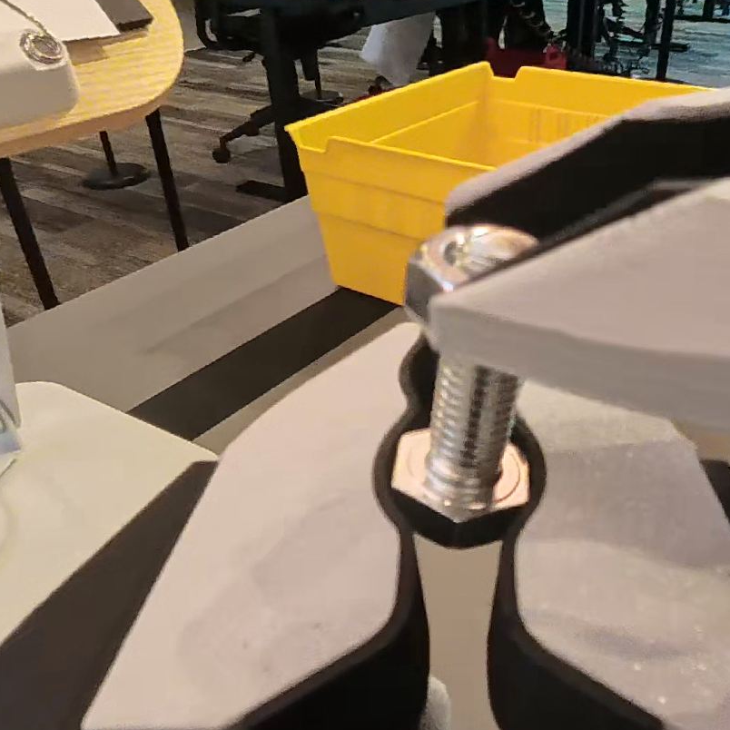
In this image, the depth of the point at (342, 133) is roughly 46.9 centimetres.
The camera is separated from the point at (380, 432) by 9.9 centimetres.
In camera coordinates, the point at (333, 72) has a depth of 457.6 centimetres.
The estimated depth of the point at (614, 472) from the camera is 8.8 centimetres.
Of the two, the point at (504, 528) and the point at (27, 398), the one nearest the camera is the point at (504, 528).
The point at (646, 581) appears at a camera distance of 7.3 centimetres.
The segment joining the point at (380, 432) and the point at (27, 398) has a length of 34.8 centimetres.
